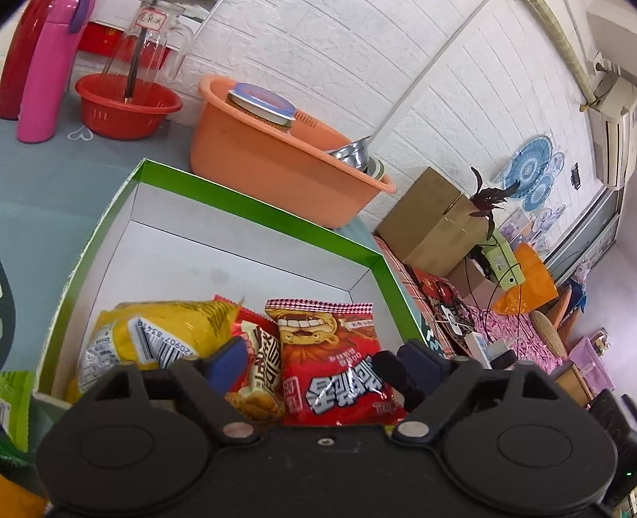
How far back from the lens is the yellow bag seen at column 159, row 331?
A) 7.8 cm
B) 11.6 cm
B
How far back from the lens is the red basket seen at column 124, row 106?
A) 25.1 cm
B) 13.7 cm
A
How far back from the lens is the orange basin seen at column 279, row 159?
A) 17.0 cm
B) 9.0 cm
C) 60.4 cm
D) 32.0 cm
D
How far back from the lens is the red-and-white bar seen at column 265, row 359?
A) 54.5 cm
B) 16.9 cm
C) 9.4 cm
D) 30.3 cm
B
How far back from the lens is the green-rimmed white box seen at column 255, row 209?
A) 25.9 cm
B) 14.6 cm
A
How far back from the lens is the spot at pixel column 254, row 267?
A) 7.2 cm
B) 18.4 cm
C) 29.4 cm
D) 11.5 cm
C
